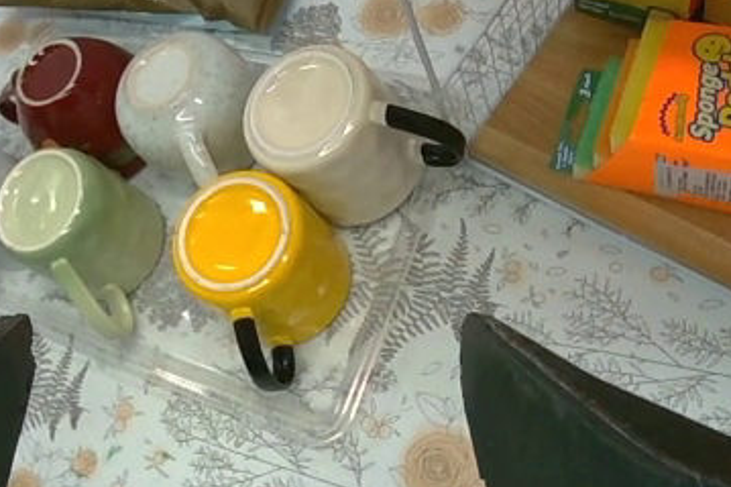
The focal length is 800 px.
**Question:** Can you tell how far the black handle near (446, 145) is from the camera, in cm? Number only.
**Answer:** 45.7

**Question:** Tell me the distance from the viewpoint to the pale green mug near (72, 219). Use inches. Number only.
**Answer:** 19.7

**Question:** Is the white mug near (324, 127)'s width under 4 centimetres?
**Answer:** No.

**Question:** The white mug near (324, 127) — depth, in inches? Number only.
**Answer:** 17.7

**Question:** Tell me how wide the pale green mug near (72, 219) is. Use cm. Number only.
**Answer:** 11.5

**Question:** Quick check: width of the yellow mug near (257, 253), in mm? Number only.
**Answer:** 83

